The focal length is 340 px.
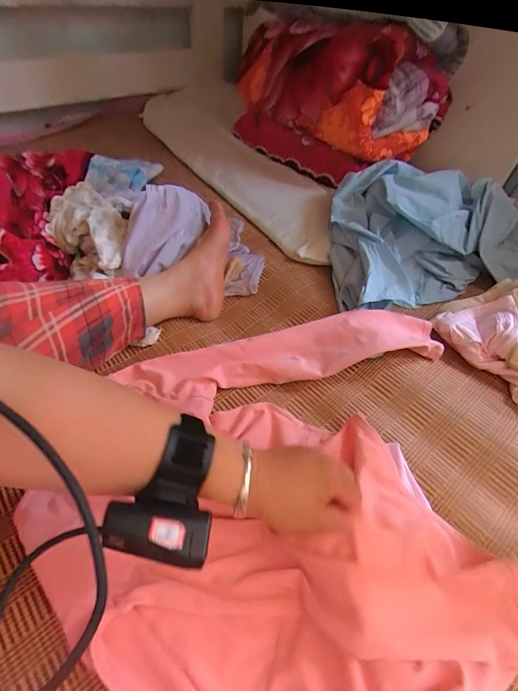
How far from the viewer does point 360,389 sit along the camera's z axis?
0.465 m

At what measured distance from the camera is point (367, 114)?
63.0 centimetres

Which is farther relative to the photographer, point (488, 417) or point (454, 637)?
point (488, 417)

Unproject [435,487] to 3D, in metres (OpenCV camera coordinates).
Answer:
(0.204, 0.164, 0.387)

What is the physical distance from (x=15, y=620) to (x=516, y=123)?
44.39 inches

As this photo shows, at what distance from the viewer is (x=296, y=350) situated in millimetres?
496

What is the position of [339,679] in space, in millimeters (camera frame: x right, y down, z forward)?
(63, 260, 262)

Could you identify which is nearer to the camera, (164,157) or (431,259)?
(431,259)

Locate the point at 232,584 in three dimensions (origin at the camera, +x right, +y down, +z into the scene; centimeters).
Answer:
(-2.5, 22.4, 31.4)

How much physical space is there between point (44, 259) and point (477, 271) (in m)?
0.740

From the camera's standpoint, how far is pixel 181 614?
0.295 m

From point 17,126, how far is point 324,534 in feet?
3.670

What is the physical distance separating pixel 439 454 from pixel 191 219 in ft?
1.589

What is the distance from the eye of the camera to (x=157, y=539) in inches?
8.47

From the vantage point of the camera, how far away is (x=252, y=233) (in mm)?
678

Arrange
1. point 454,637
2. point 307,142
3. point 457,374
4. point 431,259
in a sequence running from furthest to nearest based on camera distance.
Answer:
point 307,142 → point 431,259 → point 457,374 → point 454,637

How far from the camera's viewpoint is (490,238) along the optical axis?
1.997ft

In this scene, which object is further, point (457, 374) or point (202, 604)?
point (457, 374)

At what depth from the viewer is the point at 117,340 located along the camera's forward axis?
0.470 metres

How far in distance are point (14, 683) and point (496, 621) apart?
1.310ft

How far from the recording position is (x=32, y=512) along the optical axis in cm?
31.3

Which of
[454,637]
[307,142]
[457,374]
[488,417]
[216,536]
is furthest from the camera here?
[307,142]

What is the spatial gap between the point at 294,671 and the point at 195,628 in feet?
0.290
